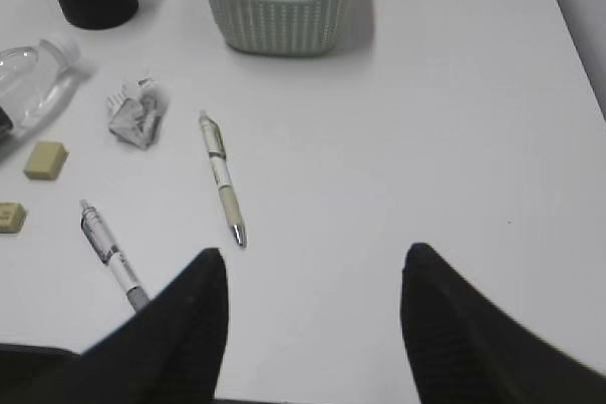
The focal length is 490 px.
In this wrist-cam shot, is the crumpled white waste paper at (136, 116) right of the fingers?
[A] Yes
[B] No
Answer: B
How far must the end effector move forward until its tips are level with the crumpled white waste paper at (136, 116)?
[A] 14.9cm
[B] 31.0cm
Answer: B
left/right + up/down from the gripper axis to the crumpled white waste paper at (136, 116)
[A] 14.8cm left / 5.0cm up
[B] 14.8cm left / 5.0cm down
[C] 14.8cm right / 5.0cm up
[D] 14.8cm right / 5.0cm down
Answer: B
